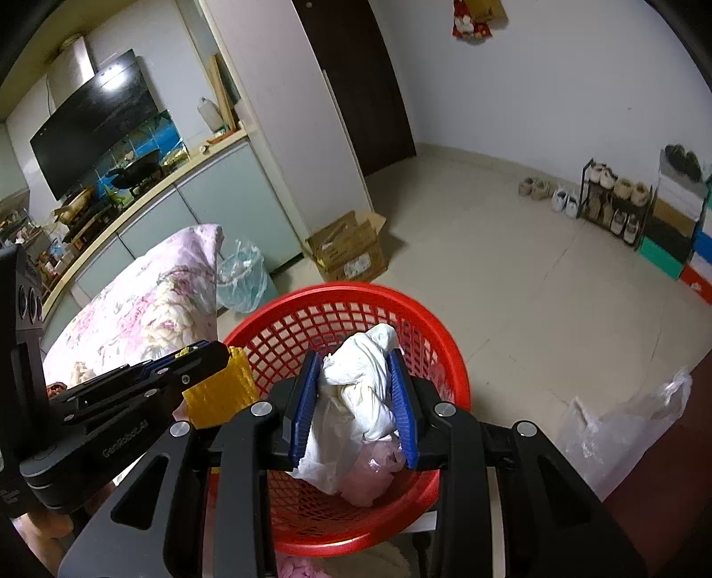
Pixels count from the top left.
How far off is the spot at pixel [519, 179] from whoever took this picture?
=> about 56.4in
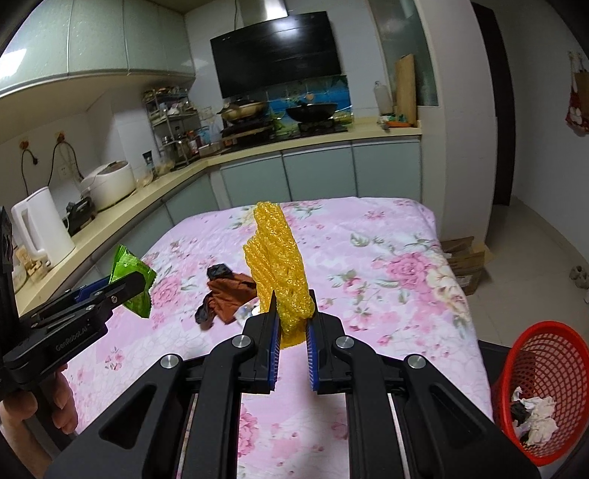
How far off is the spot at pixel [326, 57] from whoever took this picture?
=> about 45.9in
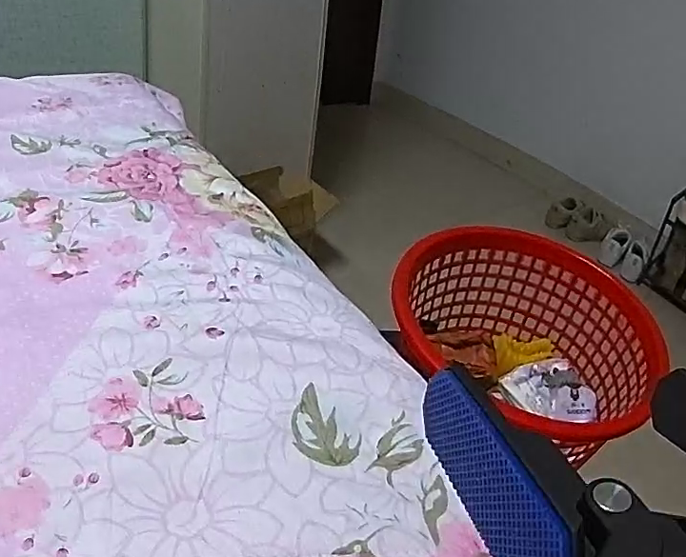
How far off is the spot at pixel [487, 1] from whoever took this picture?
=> about 81.5in
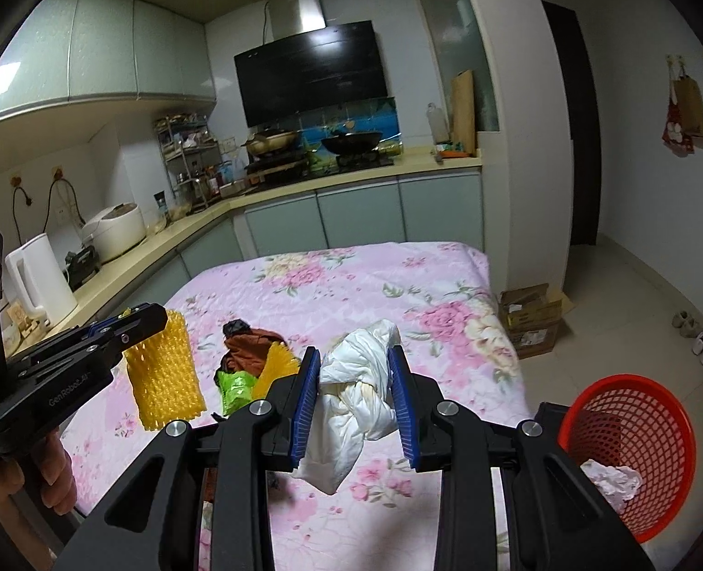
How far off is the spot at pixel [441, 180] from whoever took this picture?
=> about 44.0in
